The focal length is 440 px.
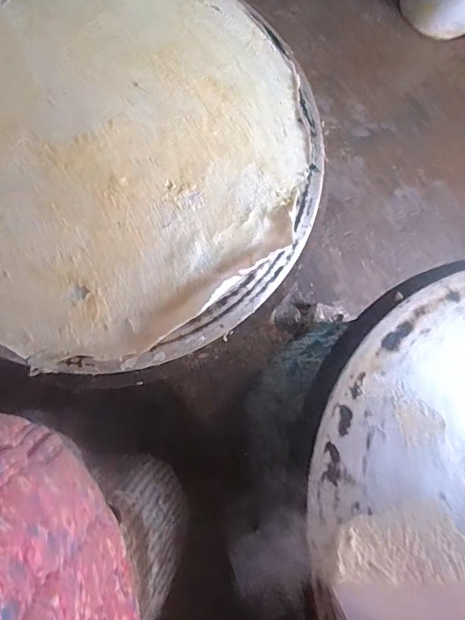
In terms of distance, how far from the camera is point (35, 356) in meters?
0.533

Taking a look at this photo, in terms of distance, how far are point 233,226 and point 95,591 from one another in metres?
0.411

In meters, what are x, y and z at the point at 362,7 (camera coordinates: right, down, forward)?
(0.464, -1.129, 1.552)

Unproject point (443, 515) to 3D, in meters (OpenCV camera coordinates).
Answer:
(0.216, 0.209, 0.592)

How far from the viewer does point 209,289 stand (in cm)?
57.2

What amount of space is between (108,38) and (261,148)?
0.282m

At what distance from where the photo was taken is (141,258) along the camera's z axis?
0.559 metres

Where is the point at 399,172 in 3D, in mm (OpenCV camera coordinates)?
(510, -464, 1476)

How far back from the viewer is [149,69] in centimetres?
57.7

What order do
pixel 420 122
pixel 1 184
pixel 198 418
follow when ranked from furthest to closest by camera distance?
pixel 420 122 > pixel 198 418 > pixel 1 184

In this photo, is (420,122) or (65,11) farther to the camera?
(420,122)

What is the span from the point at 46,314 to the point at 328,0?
1625 millimetres

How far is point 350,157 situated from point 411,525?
3.808ft

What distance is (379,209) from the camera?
1.453m

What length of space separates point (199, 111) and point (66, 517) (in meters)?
0.507

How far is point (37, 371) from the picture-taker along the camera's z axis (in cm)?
53.5

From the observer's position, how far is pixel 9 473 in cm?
29.6

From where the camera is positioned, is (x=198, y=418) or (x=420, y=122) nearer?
(x=198, y=418)

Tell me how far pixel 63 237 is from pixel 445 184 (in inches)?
53.47

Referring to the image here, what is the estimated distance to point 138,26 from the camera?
0.583 metres

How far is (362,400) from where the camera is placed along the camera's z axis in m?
0.592

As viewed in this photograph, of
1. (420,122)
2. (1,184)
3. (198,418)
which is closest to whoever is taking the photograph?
(1,184)

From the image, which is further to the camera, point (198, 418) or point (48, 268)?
point (198, 418)
